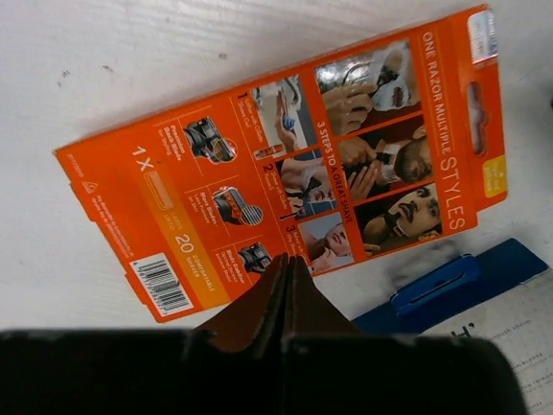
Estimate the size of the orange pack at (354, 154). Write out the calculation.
True span ≈ 19.0 cm
Endpoints: (105, 235), (500, 108)
Apparent span = sqrt((500 - 105)^2 + (235 - 108)^2) = 415 px
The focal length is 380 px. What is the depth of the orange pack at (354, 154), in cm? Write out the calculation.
Distance from the camera = focal length * true span / apparent span = 380 * 19.0 / 415 = 17.4 cm
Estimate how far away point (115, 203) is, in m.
0.168
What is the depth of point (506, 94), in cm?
18.4
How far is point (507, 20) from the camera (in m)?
0.170
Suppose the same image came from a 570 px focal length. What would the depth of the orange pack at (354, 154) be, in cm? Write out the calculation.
Distance from the camera = focal length * true span / apparent span = 570 * 19.0 / 415 = 26.1 cm
